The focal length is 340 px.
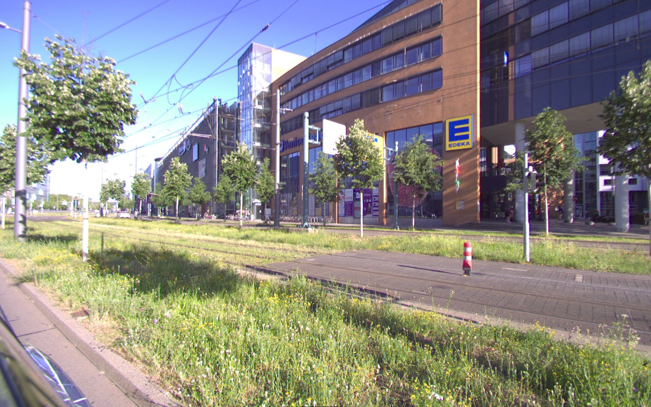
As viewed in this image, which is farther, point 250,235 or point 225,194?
point 225,194

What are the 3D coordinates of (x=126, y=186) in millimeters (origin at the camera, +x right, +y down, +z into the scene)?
(-28275, -2326, 49233)

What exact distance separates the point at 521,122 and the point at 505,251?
23853 mm

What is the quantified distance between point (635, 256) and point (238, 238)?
698 inches

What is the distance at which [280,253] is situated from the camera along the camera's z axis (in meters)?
13.1

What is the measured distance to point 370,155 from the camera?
16.9 meters

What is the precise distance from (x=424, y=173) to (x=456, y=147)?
7.11 m

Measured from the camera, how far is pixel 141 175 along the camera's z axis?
40753 millimetres

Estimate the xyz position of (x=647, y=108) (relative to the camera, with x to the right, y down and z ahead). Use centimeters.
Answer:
(1055, -295, 1092)

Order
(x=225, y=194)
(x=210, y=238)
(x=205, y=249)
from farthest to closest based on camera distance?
(x=225, y=194)
(x=210, y=238)
(x=205, y=249)

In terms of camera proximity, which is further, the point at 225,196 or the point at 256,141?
the point at 256,141

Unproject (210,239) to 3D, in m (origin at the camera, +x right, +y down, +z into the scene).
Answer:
(-6.43, 2.13, 19.80)

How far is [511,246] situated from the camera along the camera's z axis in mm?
13286

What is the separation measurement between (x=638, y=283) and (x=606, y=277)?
798 mm

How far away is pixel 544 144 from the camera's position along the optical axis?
21.9 metres

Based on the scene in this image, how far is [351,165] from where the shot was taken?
17.3 metres

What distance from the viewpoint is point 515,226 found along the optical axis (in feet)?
95.1

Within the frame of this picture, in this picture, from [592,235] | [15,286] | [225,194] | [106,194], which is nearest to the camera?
[15,286]

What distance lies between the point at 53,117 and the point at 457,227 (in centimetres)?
3069

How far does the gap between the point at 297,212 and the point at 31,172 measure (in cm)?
3678

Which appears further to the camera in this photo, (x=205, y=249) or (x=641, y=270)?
(x=205, y=249)

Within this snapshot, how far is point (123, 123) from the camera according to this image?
30.1 feet

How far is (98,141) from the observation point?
8265 millimetres
